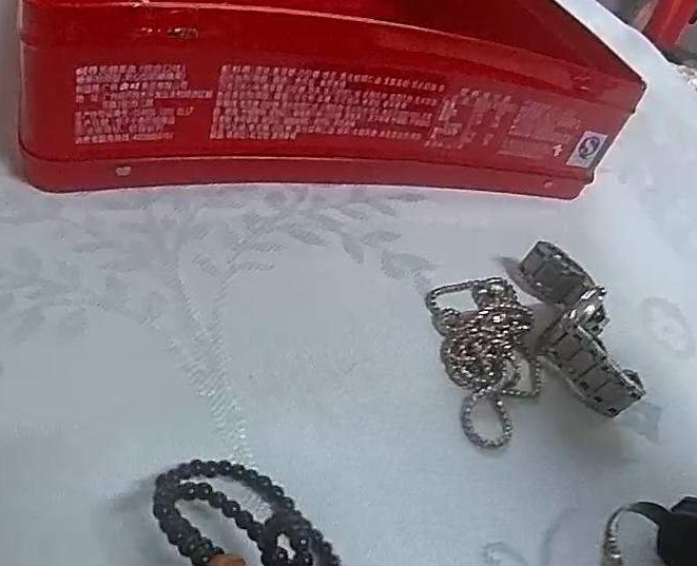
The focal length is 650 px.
Which is farther away in this picture, the surface at (682, 7) or the surface at (470, 456)?
=> The surface at (682, 7).
Is distance camera to the surface at (42, 393) smaller than 6.2 cm?
=> No.
Check the photo: how much farther is the surface at (641, 214) than the surface at (31, 167)?
=> 12.2 cm.
I need the actual distance from the surface at (470, 456) to the surface at (31, 167), not the on-screen one.
=> 16.6 cm.
Camera-to-surface at (510, 34) range?
=> 34.4 cm.
